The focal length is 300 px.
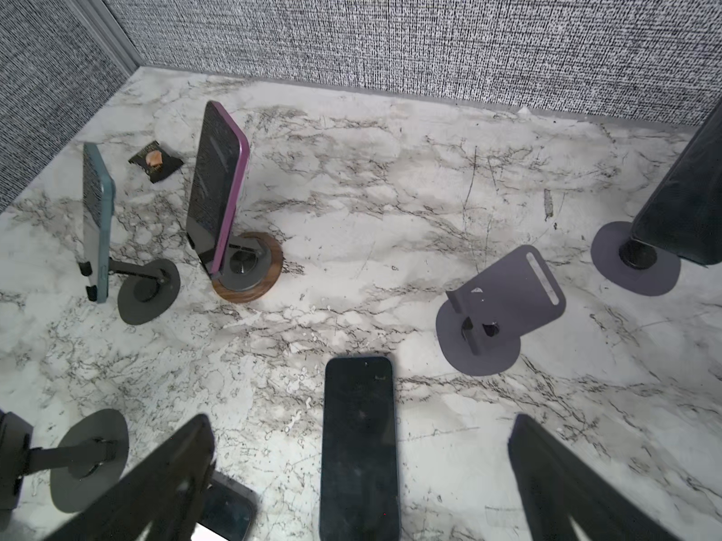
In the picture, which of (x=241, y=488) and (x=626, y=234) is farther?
(x=626, y=234)

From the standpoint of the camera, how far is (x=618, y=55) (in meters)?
0.372

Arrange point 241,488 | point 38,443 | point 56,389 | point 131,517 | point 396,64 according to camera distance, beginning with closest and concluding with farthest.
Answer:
point 131,517, point 241,488, point 38,443, point 56,389, point 396,64

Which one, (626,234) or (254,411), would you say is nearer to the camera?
(254,411)

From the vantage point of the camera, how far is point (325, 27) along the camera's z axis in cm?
46.3

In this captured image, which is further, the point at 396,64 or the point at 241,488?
the point at 396,64

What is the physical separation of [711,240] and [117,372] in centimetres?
61.9

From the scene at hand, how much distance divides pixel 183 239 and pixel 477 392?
16.89 inches

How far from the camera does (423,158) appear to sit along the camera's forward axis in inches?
17.62

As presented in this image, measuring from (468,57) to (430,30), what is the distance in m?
0.064

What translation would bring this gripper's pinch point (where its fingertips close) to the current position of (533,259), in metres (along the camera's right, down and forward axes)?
(0.134, -0.057, 0.140)

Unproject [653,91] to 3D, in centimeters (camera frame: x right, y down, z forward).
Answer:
(38.9, -22.2, 39.1)

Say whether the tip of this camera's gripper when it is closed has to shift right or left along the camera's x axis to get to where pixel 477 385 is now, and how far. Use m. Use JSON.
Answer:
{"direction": "right", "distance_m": 0.115}

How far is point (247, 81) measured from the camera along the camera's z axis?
0.597 m

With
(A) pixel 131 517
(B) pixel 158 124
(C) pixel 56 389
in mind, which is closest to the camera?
(A) pixel 131 517

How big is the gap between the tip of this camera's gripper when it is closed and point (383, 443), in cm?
21.9

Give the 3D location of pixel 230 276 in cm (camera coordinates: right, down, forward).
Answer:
(-16.5, 0.7, 38.8)

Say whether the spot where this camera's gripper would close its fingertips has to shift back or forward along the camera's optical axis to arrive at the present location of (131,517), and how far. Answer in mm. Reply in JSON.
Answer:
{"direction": "back", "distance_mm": 30}

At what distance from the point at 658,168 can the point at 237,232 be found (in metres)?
0.567

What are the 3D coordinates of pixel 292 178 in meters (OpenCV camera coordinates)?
(-0.105, -0.134, 0.467)

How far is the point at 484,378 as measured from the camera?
12.11 inches

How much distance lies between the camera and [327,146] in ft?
1.592

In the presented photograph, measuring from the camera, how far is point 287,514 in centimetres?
28.3

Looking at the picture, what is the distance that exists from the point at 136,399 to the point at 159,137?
434mm

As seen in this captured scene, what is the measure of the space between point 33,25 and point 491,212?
799 millimetres

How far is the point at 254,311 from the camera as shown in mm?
375

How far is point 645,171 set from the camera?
15.06 inches
